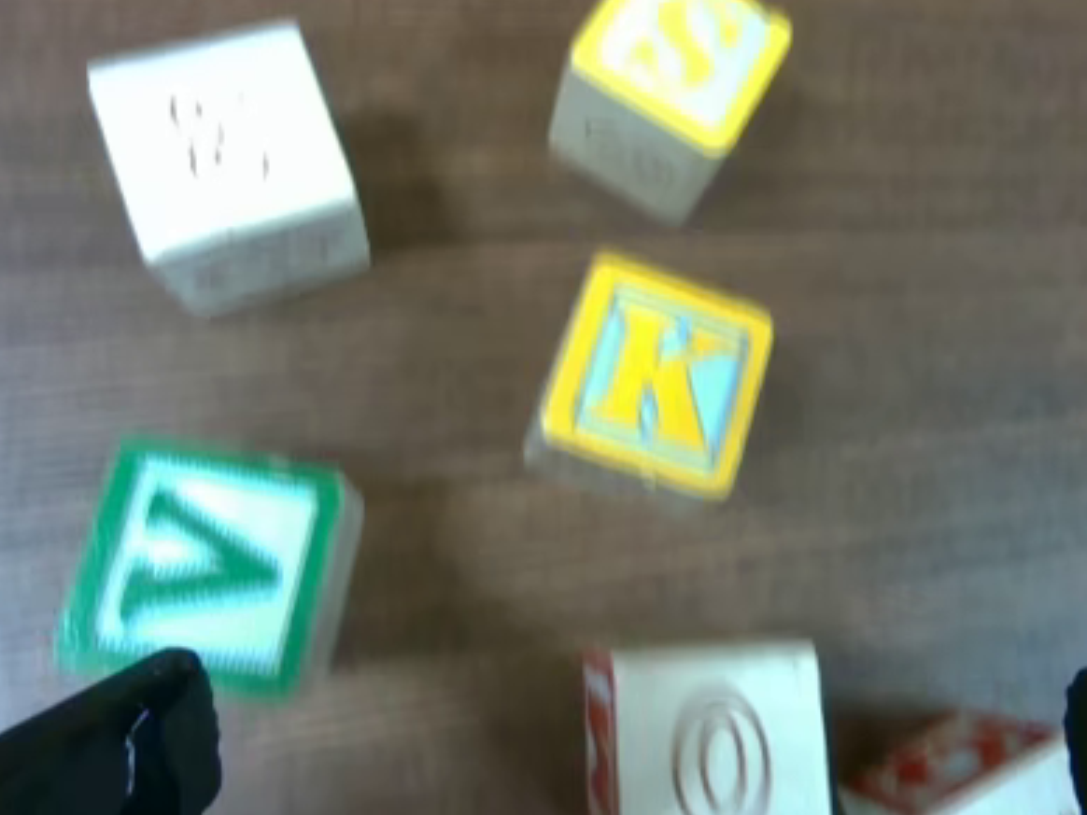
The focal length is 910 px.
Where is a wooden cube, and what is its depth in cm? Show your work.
Location: (679, 49)
Edge pixels: (585, 29), (741, 129)
Size in the image = sqrt((741 - 585)^2 + (129 - 29)^2) = 185 px
Actual size: about 3.0 cm
Distance = focal length * actual size / size in the image = 910 * 3.0 / 185 = 14.8 cm
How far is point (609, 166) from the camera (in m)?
0.17
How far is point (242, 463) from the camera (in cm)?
12.4
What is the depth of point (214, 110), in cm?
13.4
